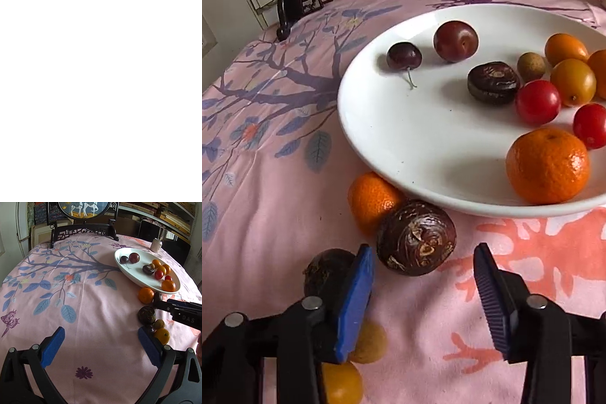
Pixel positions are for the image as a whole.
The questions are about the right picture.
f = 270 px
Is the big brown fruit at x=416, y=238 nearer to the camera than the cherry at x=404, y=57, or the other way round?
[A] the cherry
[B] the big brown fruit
[B]

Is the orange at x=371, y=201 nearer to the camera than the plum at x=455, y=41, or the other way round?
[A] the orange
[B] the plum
[A]

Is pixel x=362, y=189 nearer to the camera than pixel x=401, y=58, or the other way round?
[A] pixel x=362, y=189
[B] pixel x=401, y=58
[A]

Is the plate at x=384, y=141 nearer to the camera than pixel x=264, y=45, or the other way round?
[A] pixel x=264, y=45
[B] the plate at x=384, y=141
[B]

